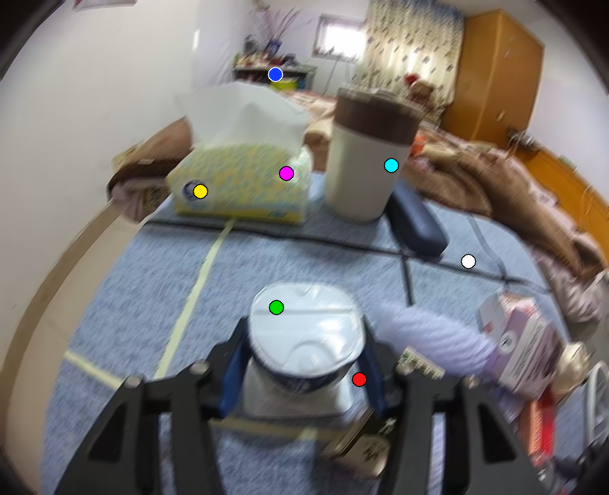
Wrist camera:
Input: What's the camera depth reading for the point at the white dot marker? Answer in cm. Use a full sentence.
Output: Relative to the camera, the point at the white dot marker sits at a depth of 22.3 centimetres.
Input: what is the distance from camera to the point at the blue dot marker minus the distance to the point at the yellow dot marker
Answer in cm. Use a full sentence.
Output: Relative to the point at the yellow dot marker, the point at the blue dot marker is further back by 146.5 centimetres.
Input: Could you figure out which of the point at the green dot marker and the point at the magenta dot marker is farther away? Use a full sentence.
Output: Checking the point at the green dot marker against the point at the magenta dot marker, the farther from the camera turns out to be the point at the magenta dot marker.
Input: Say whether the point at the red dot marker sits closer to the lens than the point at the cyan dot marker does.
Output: yes
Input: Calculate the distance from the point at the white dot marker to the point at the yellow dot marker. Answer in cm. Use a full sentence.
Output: The point at the white dot marker and the point at the yellow dot marker are 29.5 centimetres apart.
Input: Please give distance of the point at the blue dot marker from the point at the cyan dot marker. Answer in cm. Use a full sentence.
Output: The straight-line distance between the point at the blue dot marker and the point at the cyan dot marker is 224.7 centimetres.
